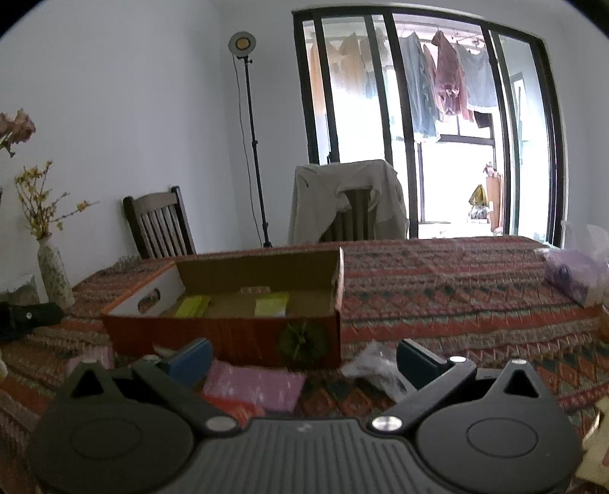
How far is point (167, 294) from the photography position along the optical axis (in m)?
0.485

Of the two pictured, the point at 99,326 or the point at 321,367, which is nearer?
the point at 321,367

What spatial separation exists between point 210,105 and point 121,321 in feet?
5.906

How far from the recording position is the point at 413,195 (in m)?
1.978

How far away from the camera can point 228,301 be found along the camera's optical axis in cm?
48.9

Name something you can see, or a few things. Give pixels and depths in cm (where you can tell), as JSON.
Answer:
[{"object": "dark-framed glass door", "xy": [430, 130]}, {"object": "lamp stand", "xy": [254, 143], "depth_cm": 167.5}, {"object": "red patterned tablecloth", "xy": [438, 289], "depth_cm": 44.1}, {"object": "orange-red box", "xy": [227, 338], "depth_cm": 29.1}]

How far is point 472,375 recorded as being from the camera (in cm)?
7.5

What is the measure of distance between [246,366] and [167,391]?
0.251 metres

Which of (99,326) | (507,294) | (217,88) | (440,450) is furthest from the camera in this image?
(217,88)

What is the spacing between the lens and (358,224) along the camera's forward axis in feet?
4.165

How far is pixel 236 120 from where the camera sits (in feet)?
5.973

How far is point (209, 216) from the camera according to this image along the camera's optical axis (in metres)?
1.652

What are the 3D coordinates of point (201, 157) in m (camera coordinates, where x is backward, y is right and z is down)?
(-1.538, -0.633, -0.716)

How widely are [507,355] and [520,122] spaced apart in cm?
269.0

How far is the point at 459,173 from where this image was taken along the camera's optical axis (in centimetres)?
320.5

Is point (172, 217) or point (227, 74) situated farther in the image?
point (227, 74)

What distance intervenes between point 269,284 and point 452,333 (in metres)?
0.320

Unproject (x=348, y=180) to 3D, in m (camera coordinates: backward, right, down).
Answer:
(-1.211, 0.191, -0.422)
